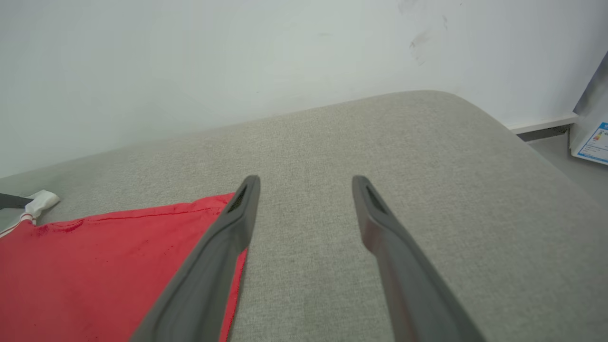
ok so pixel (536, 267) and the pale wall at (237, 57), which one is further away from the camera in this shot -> pale wall at (237, 57)
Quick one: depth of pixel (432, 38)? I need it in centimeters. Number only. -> 48.8
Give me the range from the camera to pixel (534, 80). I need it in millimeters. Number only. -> 567
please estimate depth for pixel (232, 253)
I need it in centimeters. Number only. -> 7.3
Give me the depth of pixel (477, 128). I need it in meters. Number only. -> 0.284
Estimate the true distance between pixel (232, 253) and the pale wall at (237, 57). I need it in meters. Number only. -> 0.494
